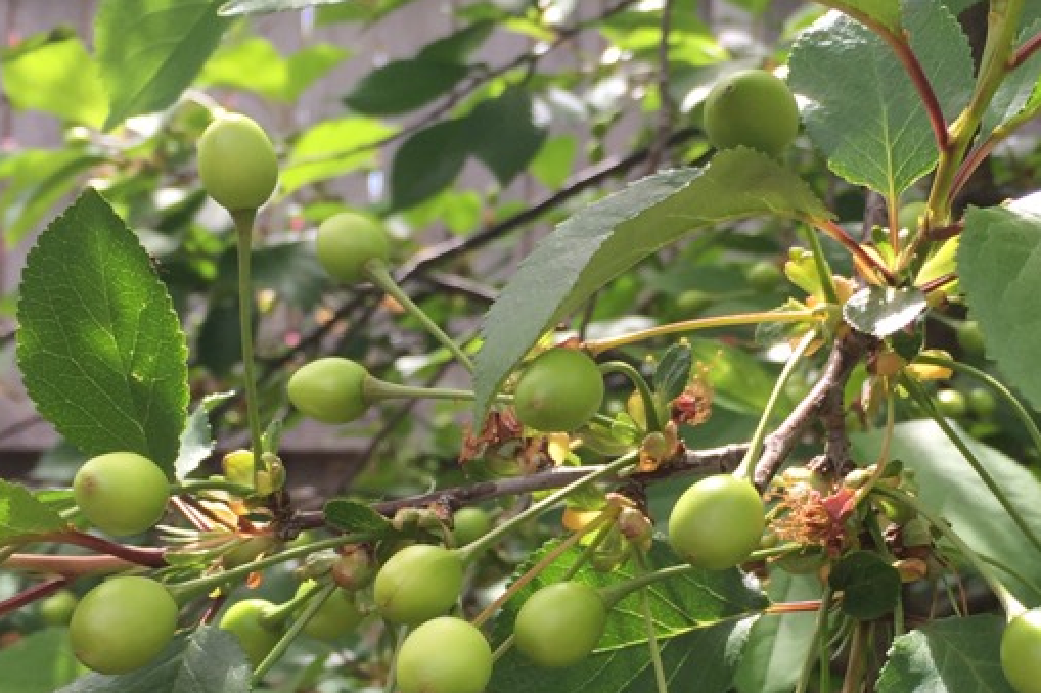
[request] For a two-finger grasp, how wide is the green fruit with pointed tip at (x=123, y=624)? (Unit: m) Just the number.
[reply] 0.011
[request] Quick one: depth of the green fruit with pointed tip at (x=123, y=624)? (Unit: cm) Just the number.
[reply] 26.1
